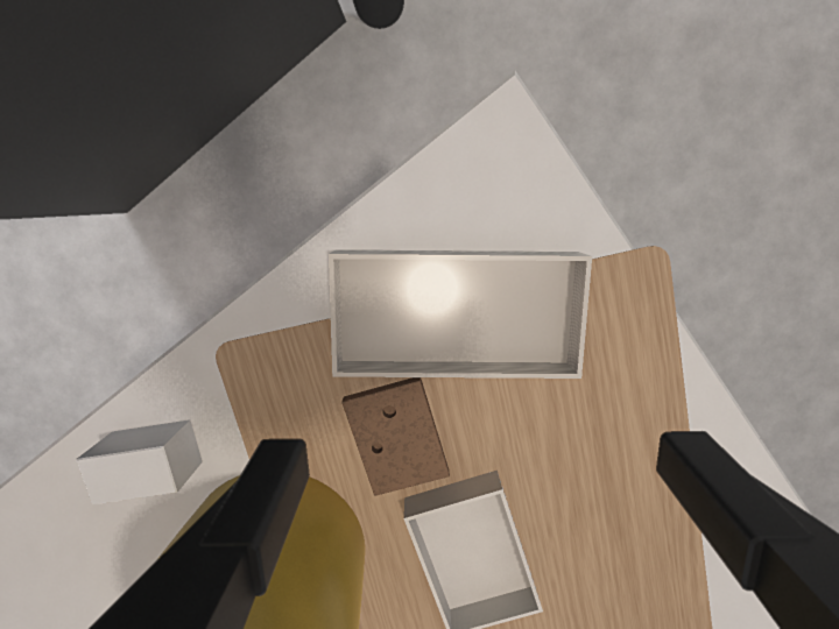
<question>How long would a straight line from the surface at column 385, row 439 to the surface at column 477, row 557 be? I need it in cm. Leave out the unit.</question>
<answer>10.0</answer>
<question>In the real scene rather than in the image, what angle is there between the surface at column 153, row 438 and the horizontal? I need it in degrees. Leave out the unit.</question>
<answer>90</answer>
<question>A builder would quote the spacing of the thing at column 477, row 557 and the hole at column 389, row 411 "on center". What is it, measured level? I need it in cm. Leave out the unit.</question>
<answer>10.4</answer>
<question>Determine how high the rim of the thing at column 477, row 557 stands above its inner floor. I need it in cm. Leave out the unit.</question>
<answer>1.8</answer>
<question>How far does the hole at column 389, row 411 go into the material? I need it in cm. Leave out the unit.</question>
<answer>0.5</answer>
